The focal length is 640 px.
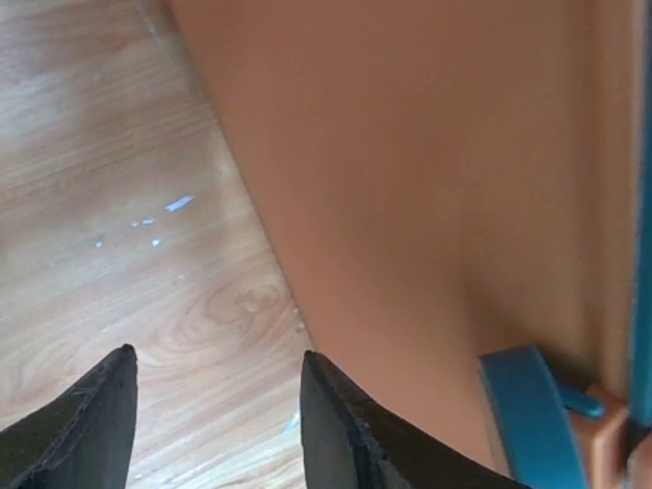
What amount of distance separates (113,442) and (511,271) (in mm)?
75

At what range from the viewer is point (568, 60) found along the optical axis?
0.09m

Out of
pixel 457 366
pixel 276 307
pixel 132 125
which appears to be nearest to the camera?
pixel 457 366

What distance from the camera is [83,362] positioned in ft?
0.61

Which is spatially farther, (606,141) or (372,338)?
(372,338)

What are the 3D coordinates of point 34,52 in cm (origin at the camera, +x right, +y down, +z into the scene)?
(-7.0, -4.7, 14.8)

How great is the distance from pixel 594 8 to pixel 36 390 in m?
0.17

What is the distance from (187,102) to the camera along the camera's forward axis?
7.10 inches

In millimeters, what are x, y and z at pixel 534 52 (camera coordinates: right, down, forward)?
(26, -24, 88)

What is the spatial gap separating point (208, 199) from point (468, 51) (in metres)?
0.12

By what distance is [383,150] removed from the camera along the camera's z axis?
0.13 metres

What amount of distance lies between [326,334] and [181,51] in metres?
0.10

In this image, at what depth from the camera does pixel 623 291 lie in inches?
3.87

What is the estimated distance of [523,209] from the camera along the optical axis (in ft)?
0.34

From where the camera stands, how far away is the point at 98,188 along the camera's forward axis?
0.17 meters

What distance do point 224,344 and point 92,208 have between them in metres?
0.07

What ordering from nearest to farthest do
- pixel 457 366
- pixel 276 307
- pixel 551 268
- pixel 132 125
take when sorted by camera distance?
pixel 551 268
pixel 457 366
pixel 132 125
pixel 276 307

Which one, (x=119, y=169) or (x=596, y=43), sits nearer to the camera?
(x=596, y=43)

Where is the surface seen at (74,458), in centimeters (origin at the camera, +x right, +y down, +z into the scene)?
(-3.3, 2.8, 7.9)

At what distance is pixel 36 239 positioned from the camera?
0.16 m

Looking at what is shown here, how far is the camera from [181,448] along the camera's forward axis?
22.3 centimetres

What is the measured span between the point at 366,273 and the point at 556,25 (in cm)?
8.9
